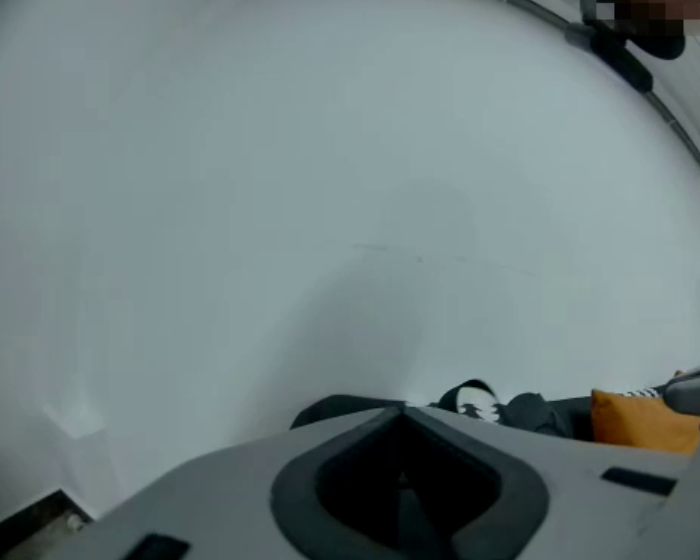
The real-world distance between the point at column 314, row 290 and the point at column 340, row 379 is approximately 168 millimetres.
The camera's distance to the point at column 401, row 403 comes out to 381 millimetres.
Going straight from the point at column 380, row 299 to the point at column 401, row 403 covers 202 millimetres.
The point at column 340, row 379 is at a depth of 395 millimetres.
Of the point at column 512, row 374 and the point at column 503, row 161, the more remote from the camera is the point at column 503, row 161.
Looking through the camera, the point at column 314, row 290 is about 420 millimetres away.
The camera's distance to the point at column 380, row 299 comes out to 414 millimetres.
